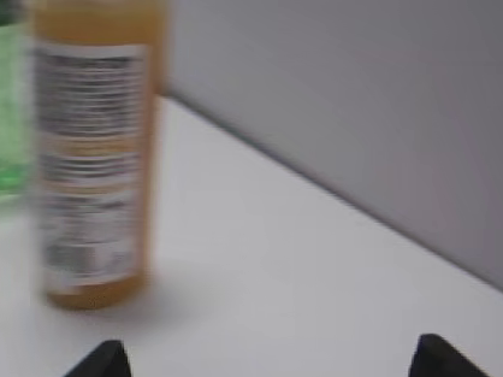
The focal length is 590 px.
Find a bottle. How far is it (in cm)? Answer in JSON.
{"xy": [100, 46], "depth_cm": 21.0}
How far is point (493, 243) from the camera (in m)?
0.30
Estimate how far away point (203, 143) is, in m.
0.43
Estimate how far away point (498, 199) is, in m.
0.29
